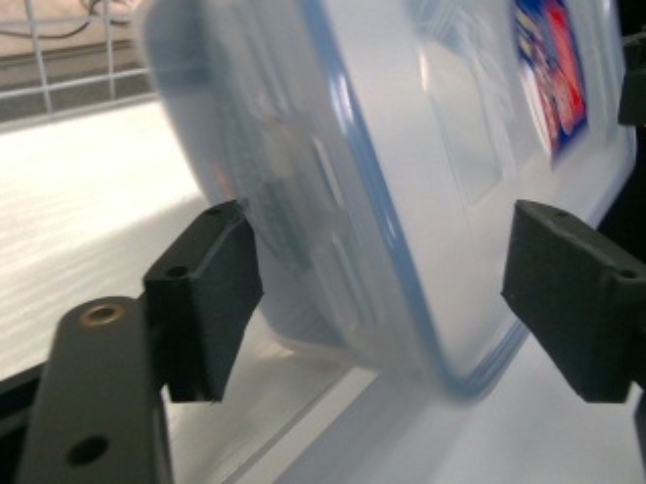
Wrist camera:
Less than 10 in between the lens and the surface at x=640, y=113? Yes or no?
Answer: Yes
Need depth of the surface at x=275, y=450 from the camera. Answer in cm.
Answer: 29.9 cm
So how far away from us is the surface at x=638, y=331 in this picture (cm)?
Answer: 7.7 cm
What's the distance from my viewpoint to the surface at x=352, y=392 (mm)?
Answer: 340 mm
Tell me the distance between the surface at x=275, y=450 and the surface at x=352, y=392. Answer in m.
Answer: 0.073 m
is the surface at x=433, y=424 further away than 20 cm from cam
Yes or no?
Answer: Yes
